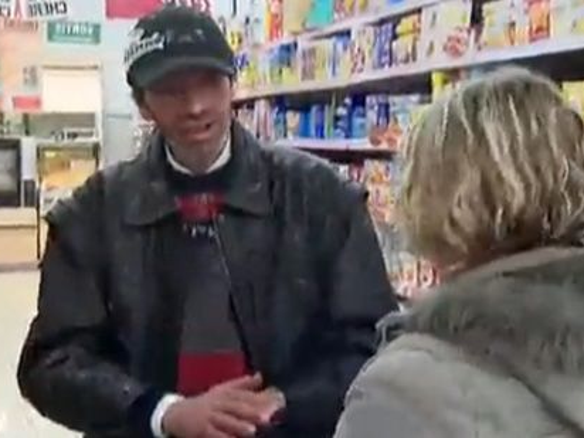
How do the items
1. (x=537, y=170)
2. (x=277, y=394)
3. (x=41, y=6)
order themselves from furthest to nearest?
(x=41, y=6) → (x=277, y=394) → (x=537, y=170)

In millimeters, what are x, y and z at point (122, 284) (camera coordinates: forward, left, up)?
(2106, 277, -107)

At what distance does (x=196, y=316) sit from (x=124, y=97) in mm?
15051

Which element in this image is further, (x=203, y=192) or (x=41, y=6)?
(x=41, y=6)

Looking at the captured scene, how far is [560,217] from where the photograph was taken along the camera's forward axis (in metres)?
1.37

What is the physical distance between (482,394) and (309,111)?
5.09m

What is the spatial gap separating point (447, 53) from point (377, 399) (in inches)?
125

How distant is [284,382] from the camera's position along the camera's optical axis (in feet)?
6.87

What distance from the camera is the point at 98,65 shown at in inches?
647

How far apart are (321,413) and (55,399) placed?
1.42 ft

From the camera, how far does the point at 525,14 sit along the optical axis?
12.3ft

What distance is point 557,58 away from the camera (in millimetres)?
3878

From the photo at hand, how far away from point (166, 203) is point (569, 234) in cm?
90

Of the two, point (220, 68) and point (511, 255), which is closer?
point (511, 255)

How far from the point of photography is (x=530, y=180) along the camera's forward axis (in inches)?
53.3

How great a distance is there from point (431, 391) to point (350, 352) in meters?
0.78

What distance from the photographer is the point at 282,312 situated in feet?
6.90

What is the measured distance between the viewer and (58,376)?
2.08 m

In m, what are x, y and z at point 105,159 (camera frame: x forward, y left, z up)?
(16.83, 2.43, 0.78)

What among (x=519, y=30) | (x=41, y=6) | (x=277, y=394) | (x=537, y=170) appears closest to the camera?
(x=537, y=170)

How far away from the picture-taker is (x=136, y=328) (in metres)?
2.11

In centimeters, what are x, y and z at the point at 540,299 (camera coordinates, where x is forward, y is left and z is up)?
(133, -26, -8)

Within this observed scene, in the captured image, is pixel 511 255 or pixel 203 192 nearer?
pixel 511 255
